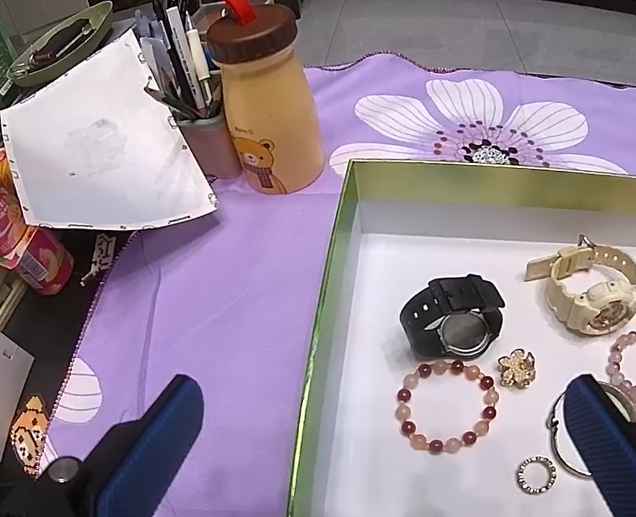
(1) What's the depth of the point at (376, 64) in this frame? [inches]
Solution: Roughly 16.9 inches.
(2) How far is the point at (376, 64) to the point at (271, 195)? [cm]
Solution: The distance is about 19.3 centimetres.
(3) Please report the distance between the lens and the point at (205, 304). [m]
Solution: 0.308 metres or so.
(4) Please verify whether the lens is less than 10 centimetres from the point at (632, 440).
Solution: Yes.
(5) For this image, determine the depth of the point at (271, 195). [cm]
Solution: Roughly 35.9 centimetres from the viewpoint.
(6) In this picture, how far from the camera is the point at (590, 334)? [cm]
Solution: Close to 24.0 centimetres.
